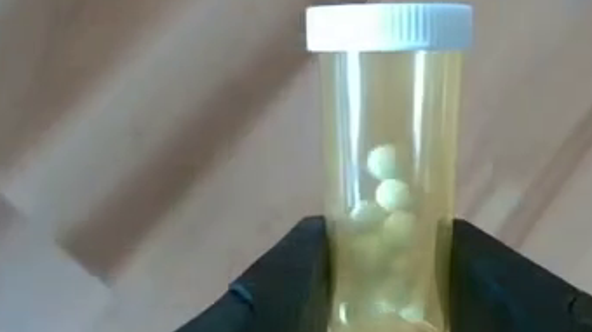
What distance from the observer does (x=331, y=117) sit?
0.10 metres

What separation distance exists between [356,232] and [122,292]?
12.9cm

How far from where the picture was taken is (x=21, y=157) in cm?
19.5

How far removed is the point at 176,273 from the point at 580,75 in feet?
0.55

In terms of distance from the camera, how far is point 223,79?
20.2 cm

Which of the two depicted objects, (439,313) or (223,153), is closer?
(439,313)

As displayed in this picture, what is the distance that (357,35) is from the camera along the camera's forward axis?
0.08m

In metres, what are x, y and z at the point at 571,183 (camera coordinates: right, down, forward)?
(0.107, 0.007, 0.211)

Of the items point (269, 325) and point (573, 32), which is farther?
point (573, 32)

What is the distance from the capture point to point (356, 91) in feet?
0.29

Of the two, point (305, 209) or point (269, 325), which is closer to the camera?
point (269, 325)

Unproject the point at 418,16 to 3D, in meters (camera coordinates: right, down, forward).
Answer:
(0.018, -0.022, 0.082)

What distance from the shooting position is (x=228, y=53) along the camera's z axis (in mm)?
202

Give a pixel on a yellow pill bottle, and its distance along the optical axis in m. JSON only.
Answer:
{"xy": [390, 186], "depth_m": 0.089}

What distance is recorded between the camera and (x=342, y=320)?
0.313 ft

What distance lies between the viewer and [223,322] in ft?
0.22

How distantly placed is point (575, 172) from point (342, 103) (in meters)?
0.16

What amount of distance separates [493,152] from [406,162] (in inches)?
5.21
